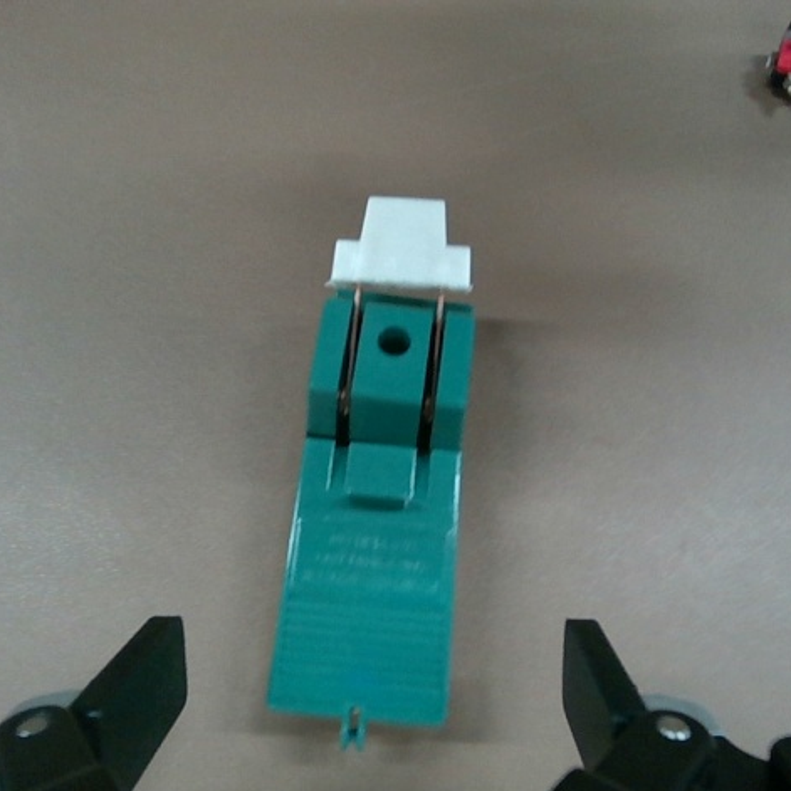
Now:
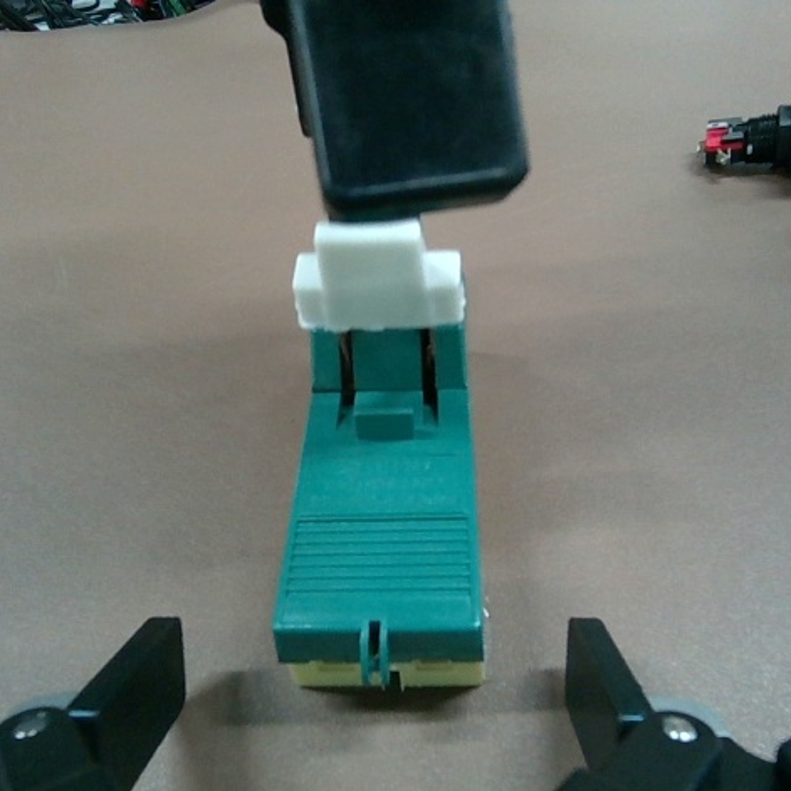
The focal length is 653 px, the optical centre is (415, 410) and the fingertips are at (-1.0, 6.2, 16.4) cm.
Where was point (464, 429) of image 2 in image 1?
[450, 505]
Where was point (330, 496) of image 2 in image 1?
[319, 571]
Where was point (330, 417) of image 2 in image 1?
[324, 466]
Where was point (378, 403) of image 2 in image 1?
[372, 464]
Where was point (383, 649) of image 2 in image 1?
[361, 733]
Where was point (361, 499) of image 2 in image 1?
[348, 578]
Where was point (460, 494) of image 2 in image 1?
[440, 581]
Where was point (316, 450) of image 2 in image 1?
[309, 513]
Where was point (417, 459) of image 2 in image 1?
[403, 536]
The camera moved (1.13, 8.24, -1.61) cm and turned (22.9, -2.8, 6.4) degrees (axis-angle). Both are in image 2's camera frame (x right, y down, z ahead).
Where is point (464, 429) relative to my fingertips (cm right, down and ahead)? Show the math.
In image 1: (450, 505)
Lens distortion: small
Corrected for the turn = (450, 505) rotated by (-22.9, 2.8, -6.4) degrees = (519, 798)
Disparity in y = 798 − 429 = 369 px
Pixels from centre = 798 − 410 = 388 px
Depth = (focal length × move down − pixels from centre × move ahead) / disparity = (653 × 8.24 − 388 × (-1.61)) / 369 = (5380.72 − (-624.68)) / 369 = 6005.4 / 369 = 16.3 cm
Right of the camera = (x − centre x) × depth / focal length = (464 − 415) × 16.3 / 653 = 1.2 cm
Down from the camera = (y − centre y) × depth / focal length = (429 − 410) × 16.3 / 653 = 0.5 cm
From the fingertips = (right, down, depth) − fingertips = (1.2, 0.5, 16.3) − (-1.0, 6.2, 16.4) = (2.2, -5.7, -0.1) cm
Would the fingertips close on that exact spot? no
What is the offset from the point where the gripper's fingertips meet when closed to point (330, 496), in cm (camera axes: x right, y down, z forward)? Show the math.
In image 1: (319, 571)
Lens distortion: small
Corrected for the turn = (319, 571) rotated by (-22.9, 2.8, -6.4) degrees = (374, 906)
Disparity in y = 906 − 496 = 410 px
Pixels from centre = 906 − 410 = 496 px
Depth = (focal length × move down − pixels from centre × move ahead) / disparity = (653 × 8.24 − 496 × (-1.61)) / 410 = (5380.72 − (-798.56)) / 410 = 6179.28 / 410 = 15.1 cm
Right of the camera = (x − centre x) × depth / focal length = (330 − 415) × 15.1 / 653 = -2.0 cm
Down from the camera = (y − centre y) × depth / focal length = (496 − 410) × 15.1 / 653 = 2.0 cm
From the fingertips = (right, down, depth) − fingertips = (-2.0, 2.0, 15.1) − (-1.0, 6.2, 16.4) = (-1.0, -4.2, -1.3) cm
Would the fingertips close on that exact spot? no
